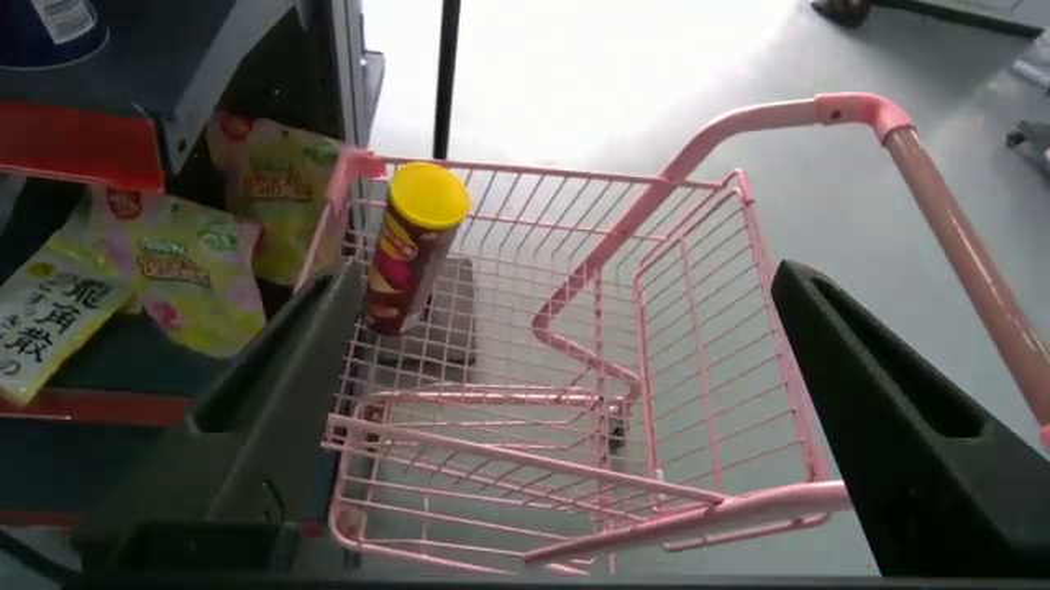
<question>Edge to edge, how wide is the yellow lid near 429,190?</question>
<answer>6.9 centimeters or so.</answer>
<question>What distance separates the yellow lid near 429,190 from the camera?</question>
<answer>The yellow lid near 429,190 sits about 46.3 centimeters away.</answer>
